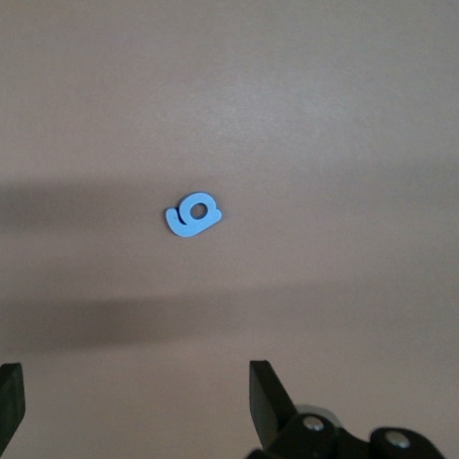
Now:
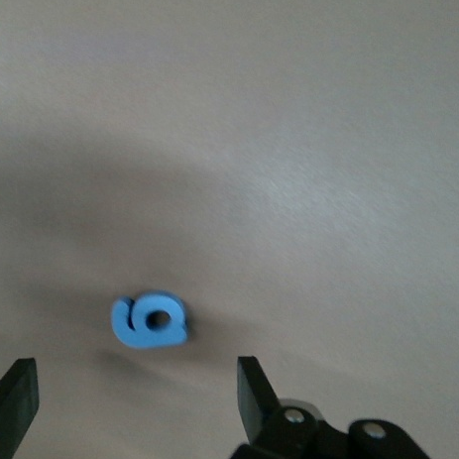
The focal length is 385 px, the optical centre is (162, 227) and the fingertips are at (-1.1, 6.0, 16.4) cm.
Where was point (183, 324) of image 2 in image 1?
[217, 206]
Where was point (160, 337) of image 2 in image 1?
[204, 221]
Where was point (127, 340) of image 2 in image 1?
[183, 233]
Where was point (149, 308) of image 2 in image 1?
[190, 205]
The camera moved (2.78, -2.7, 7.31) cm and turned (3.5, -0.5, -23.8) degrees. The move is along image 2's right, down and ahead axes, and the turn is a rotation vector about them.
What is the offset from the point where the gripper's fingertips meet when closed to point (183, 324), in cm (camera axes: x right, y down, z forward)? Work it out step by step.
In image 1: (217, 206)
Lens distortion: small
With the camera's turn undone = (217, 206) rotated by (-3.5, 0.5, 23.8) degrees = (219, 254)
Shift in y = 254 - 324 = -70 px
Pixels from centre = 254 - 227 = 27 px
Depth = (focal length * move down - pixels from centre * move ahead) / shift = (385 * (-2.7) - 27 * 7.31) / (-70) = (-1039.5 - 197.37) / (-70) = -1236.87 / (-70) = 17.7 cm
Right of the camera = (x - centre x) * depth / focal length = (183 - 162) * 17.7 / 385 = 1.0 cm
Down from the camera = (y - centre y) * depth / focal length = (324 - 227) * 17.7 / 385 = 4.5 cm
Offset = (right, down, depth) - fingertips = (1.0, 4.5, 17.7) - (-1.1, 6.0, 16.4) = (2.1, -1.5, 1.3) cm
Between the fingers? maybe
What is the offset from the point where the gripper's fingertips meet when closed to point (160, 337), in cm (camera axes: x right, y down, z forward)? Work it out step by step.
In image 1: (204, 221)
Lens distortion: small
With the camera's turn undone = (204, 221) rotated by (-3.5, 0.5, 23.8) degrees = (201, 262)
Shift in y = 262 - 337 = -75 px
Pixels from centre = 262 - 227 = 35 px
Depth = (focal length * move down - pixels from centre * move ahead) / shift = (385 * (-2.7) - 35 * 7.31) / (-75) = (-1039.5 - 255.85) / (-75) = -1295.35 / (-75) = 17.3 cm
Right of the camera = (x - centre x) * depth / focal length = (160 - 162) * 17.3 / 385 = -0.1 cm
Down from the camera = (y - centre y) * depth / focal length = (337 - 227) * 17.3 / 385 = 4.9 cm
Offset = (right, down, depth) - fingertips = (-0.1, 4.9, 17.3) - (-1.1, 6.0, 16.4) = (1.0, -1.1, 0.9) cm
Between the fingers? maybe
